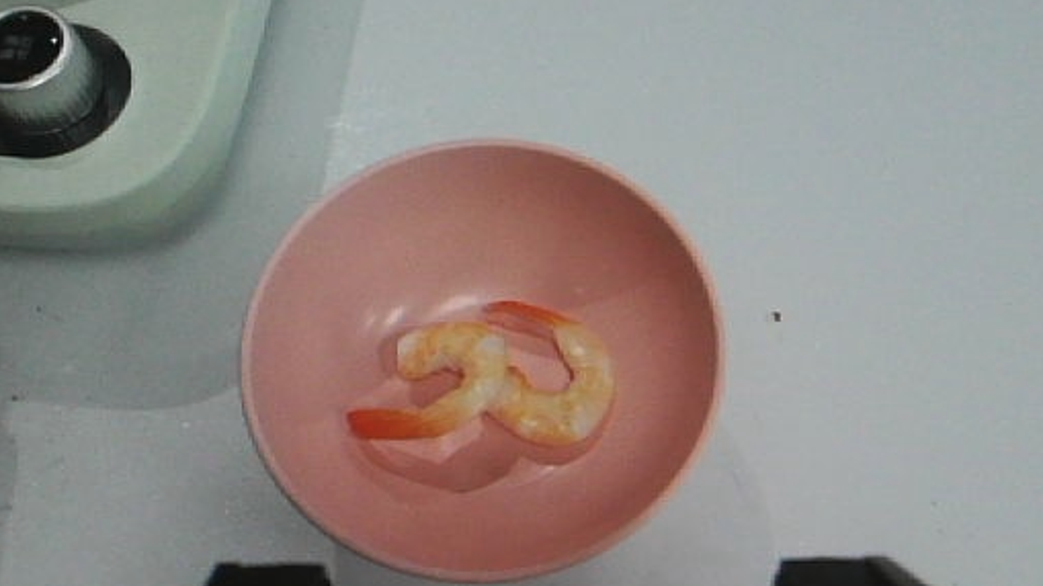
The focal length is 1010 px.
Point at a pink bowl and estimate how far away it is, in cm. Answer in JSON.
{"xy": [447, 228], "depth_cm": 32.3}
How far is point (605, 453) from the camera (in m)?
0.318
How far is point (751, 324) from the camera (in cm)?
34.9
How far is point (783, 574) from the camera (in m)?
0.110
